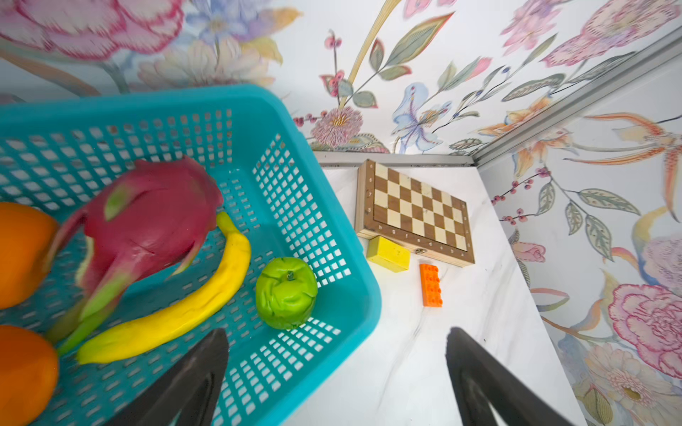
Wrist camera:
In a swap of the yellow banana and the green fruit at (287, 283), is the yellow banana's trip across the image toward the left or right?
right
Dragging a cursor across the photo from the left edge to the right edge, which would it pass first, the yellow banana or the yellow block at (387, 253)?
the yellow banana
Starting at the camera, which would the arm touch after the shorter straight move, the yellow banana or the yellow block at (387, 253)?
the yellow banana
